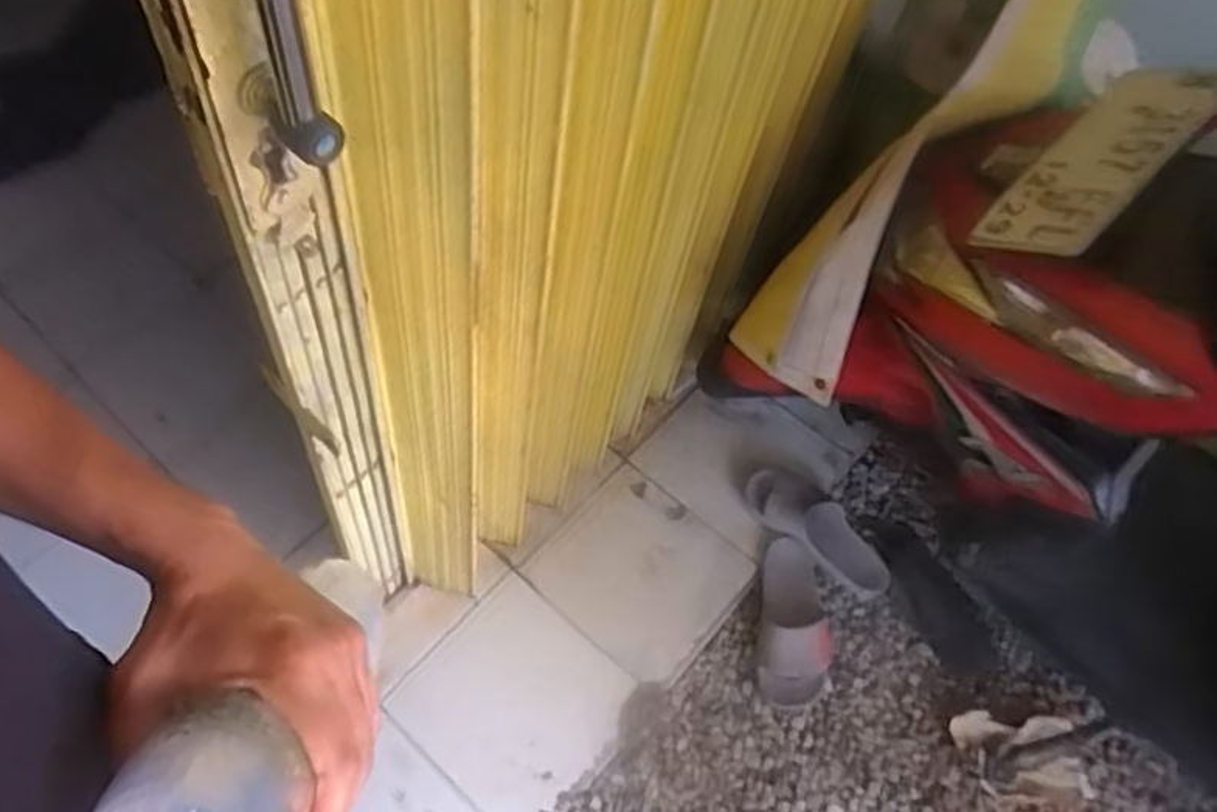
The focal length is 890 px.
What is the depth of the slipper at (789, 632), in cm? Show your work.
Edges: (796, 539), (787, 707)
Actual size across the view ≈ 26.2 cm
Apparent size = √((796 − 787)² + (707 − 539)²) = 168 px
Depth = focal length × actual size ÷ apparent size = 890 × 26.2 ÷ 168 = 138.8 cm
